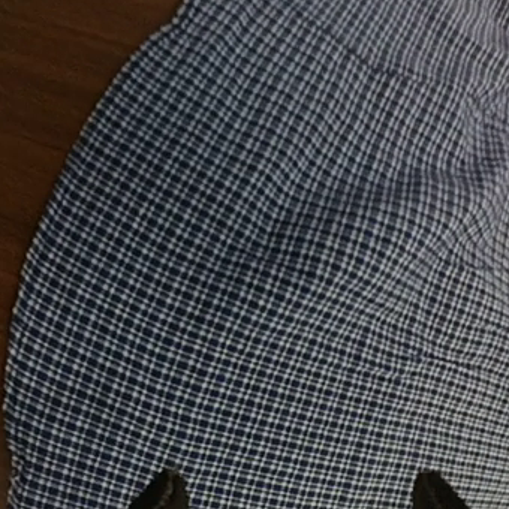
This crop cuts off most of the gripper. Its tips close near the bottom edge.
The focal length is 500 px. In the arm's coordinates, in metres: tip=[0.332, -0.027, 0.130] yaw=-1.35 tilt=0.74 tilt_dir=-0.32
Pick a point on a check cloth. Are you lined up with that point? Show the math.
Check cloth: at (373, 235)
Where the gripper would land if lowered vertically: (178, 411)
Error right in the picture ~ 0.093 m
Error up in the picture ~ 0.083 m
Picture right, in the arm's axes = (cos(yaw), sin(yaw)) = (cos(-1.35), sin(-1.35)) = (0.219, -0.976)
Picture up, in the arm's axes = (-sin(yaw), cos(yaw)) = (0.976, 0.219)
Move = error right * picture right + error up * picture up = 0.093 * (0.219, -0.976) + 0.083 * (0.976, 0.219) = (0.101, -0.073) m
Goal = tip + move = (0.332, -0.027) + (0.101, -0.073) = (0.433, -0.100) m
Length of the move = sqrt(0.101**2 + (-0.073)**2) = 0.125 m
Lined up (within 0.02 m)? 0.125 >= 0.02, so no
